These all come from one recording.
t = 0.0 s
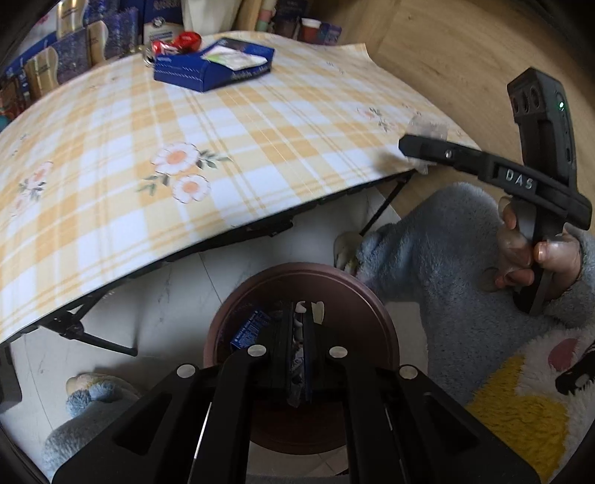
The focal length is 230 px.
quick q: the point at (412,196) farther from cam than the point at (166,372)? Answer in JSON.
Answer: {"estimate": true}
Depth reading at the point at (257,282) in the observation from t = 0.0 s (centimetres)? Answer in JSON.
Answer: {"estimate_cm": 29.0}
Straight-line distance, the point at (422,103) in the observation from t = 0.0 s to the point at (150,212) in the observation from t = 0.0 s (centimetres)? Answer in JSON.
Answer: {"estimate_cm": 66.2}
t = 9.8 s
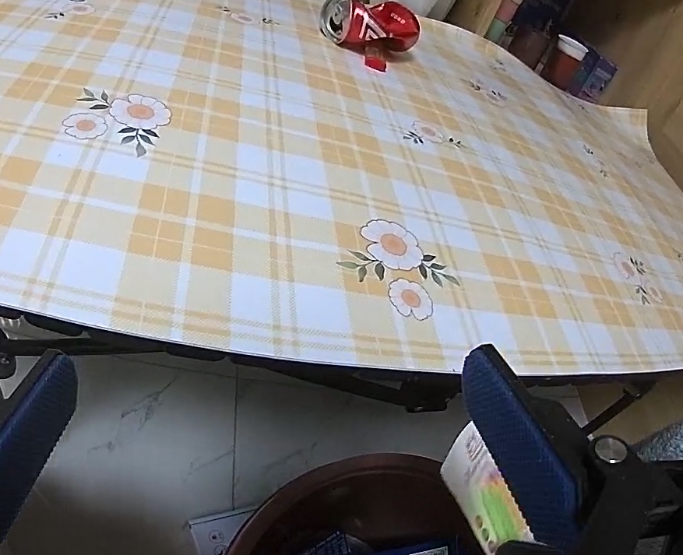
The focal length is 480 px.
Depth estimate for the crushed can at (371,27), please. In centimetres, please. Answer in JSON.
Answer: {"estimate_cm": 43.0}
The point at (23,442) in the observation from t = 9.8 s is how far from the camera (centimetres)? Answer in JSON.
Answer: {"estimate_cm": 7.4}
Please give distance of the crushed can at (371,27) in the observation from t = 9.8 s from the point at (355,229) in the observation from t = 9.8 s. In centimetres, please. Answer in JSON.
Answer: {"estimate_cm": 27.2}
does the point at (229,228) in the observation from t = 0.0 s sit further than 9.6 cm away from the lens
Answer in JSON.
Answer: {"estimate": true}
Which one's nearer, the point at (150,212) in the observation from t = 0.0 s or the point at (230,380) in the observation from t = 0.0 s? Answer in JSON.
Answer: {"estimate": "point at (230,380) in the observation from t = 0.0 s"}
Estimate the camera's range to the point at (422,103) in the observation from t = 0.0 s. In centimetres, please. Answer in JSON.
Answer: {"estimate_cm": 46.0}
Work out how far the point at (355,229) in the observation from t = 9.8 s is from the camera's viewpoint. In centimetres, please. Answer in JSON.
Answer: {"estimate_cm": 27.0}
